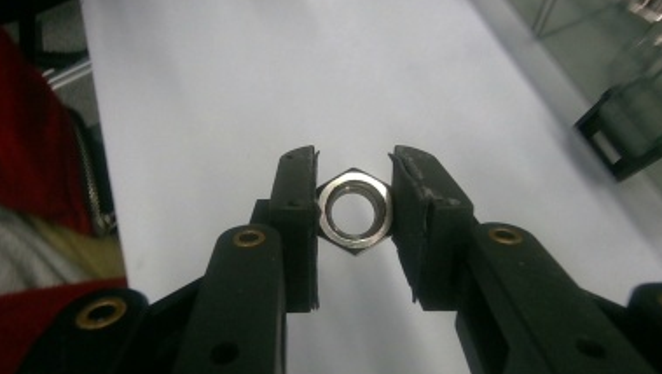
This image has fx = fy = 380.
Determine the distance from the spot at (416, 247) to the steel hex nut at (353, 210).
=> The distance is about 3.0 inches.
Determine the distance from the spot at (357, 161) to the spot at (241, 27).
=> The distance is about 4.0 inches.
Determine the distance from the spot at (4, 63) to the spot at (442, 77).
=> The distance is about 8.7 inches.
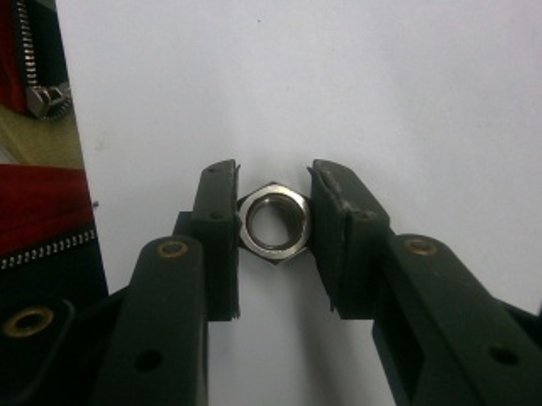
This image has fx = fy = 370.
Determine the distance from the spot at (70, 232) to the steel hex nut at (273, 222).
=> The distance is about 3.5 inches.
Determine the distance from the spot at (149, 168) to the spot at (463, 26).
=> The distance is about 4.3 inches.
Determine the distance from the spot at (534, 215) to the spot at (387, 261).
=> The distance is about 2.4 inches.
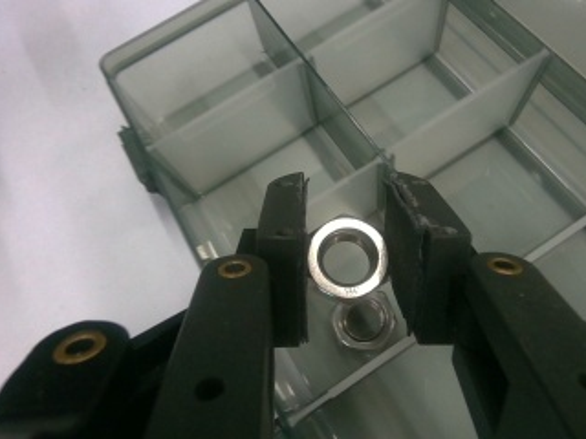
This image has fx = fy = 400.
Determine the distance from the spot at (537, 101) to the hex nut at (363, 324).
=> The distance is about 4.6 inches.
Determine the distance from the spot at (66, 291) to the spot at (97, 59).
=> The distance is about 4.9 inches.
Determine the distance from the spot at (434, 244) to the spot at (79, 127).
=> The distance is about 7.5 inches.
